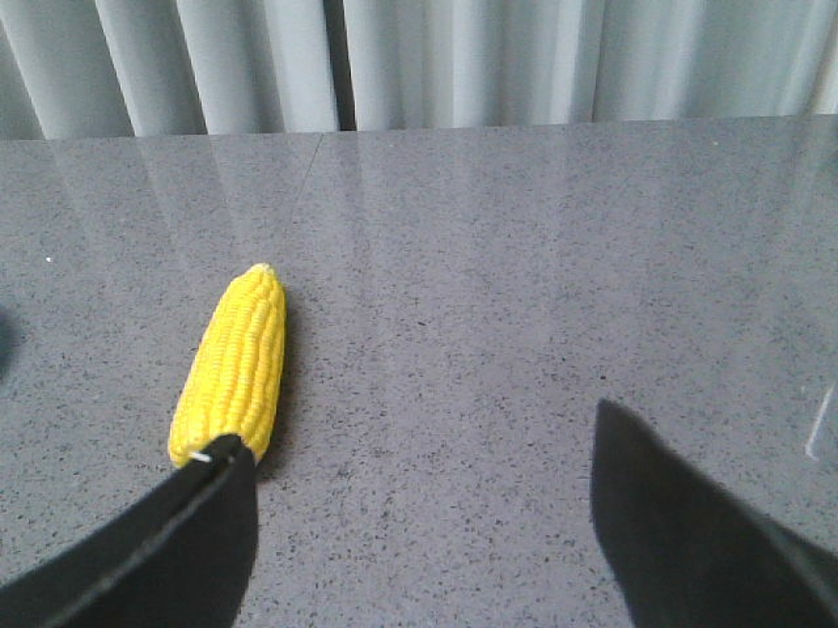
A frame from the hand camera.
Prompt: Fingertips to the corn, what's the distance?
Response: Approximately 0.242 meters.

